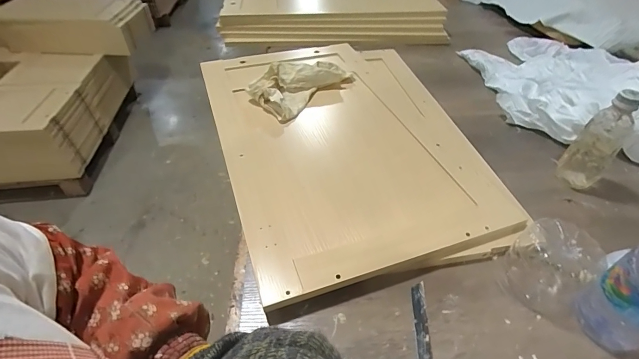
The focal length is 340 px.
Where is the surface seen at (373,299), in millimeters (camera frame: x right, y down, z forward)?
(68, 150, 427)

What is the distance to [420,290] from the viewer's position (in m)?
0.43

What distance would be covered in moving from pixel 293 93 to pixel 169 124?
1.86 metres

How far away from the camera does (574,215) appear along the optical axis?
52.4cm

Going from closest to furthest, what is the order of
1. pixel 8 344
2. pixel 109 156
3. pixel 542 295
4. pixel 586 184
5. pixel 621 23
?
pixel 8 344
pixel 542 295
pixel 586 184
pixel 621 23
pixel 109 156

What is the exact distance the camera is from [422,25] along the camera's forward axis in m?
0.92

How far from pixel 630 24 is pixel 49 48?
2.60 m

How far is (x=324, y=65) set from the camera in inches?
28.65

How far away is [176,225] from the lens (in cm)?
158.0

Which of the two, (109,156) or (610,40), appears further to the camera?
(109,156)

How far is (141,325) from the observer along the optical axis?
276mm

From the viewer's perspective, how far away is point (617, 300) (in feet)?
1.15

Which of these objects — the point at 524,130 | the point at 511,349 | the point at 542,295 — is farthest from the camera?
the point at 524,130

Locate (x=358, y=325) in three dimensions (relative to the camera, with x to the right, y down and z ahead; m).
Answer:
(0.046, 0.173, 0.402)

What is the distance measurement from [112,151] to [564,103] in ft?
6.51

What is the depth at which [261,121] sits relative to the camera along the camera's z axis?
2.070 feet

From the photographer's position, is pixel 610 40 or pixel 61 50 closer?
pixel 610 40

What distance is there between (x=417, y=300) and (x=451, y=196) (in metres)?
0.17

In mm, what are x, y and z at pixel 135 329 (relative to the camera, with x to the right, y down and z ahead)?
(-147, 120, 272)

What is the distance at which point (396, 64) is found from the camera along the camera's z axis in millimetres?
821

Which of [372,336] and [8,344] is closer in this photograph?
[8,344]

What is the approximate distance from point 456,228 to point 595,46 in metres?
0.75

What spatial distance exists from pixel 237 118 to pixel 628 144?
0.73 m
